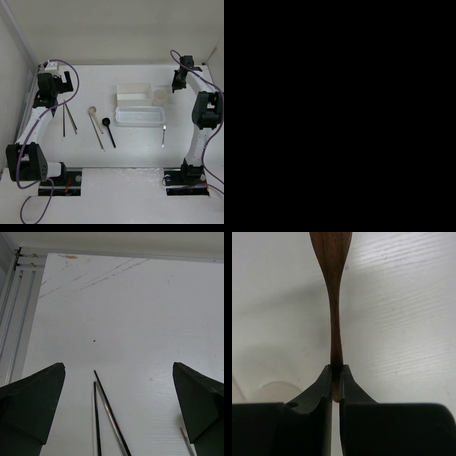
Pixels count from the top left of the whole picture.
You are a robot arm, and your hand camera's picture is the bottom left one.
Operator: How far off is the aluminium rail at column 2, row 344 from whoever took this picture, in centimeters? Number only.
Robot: 40
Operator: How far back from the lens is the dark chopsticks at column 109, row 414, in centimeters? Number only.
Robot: 33
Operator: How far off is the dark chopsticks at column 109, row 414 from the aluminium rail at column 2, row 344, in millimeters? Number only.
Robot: 268
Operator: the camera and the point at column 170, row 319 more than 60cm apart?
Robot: no
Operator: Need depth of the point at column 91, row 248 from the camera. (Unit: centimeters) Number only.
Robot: 47
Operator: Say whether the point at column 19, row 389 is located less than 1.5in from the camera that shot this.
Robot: no
